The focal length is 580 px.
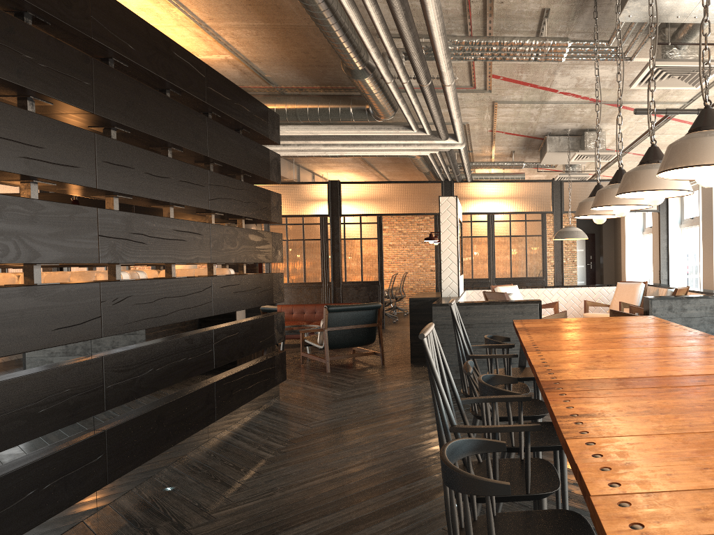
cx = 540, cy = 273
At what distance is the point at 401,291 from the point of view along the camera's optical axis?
15009mm

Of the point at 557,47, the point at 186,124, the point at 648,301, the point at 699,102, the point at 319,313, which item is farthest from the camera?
the point at 319,313

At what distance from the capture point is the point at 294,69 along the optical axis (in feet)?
17.8

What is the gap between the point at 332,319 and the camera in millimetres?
6932

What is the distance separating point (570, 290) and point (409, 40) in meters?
6.50

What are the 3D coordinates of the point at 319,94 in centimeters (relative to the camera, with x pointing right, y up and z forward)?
(-238, 192, 622)

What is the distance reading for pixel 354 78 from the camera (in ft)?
15.3

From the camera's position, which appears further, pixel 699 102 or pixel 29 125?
pixel 699 102

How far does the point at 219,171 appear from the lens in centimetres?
487

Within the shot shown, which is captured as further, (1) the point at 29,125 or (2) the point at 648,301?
(2) the point at 648,301

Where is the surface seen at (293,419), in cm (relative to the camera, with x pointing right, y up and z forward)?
(-202, -120, 476)

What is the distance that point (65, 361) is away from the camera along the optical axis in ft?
9.26

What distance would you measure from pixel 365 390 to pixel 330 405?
62 centimetres

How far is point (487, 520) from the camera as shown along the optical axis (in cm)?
147

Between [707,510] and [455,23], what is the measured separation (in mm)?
4235

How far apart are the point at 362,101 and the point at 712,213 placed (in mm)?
5320

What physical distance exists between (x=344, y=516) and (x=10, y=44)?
257 cm

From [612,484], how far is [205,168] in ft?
14.6

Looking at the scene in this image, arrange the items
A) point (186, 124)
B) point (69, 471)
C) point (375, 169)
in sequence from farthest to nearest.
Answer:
point (375, 169)
point (186, 124)
point (69, 471)

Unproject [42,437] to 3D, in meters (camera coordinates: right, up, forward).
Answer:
(-2.29, -0.75, 2.67)

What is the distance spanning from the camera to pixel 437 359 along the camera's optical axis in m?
2.25

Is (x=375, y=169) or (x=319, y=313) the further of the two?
(x=375, y=169)

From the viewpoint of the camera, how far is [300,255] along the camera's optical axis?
440 inches
